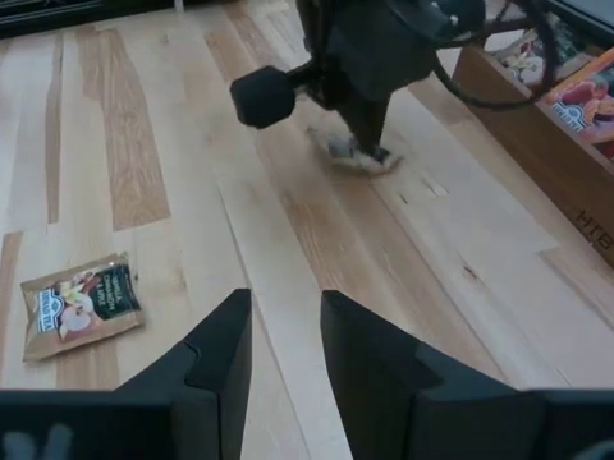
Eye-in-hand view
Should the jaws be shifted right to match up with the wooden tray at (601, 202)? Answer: yes
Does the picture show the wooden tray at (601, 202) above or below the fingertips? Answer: In the picture, the wooden tray at (601, 202) is above the fingertips.
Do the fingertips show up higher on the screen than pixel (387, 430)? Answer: Yes.
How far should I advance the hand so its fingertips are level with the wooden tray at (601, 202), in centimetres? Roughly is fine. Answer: Ignoring sideways offset, the wooden tray at (601, 202) is ahead of the fingertips along the gripper's pointing direction by 18 centimetres.
